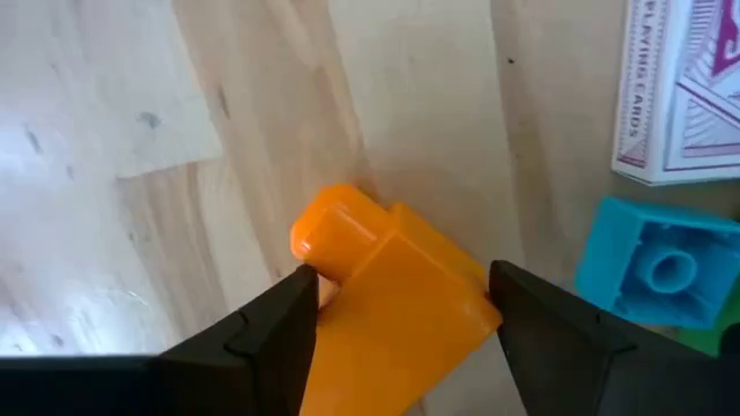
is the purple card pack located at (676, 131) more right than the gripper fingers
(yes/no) Yes
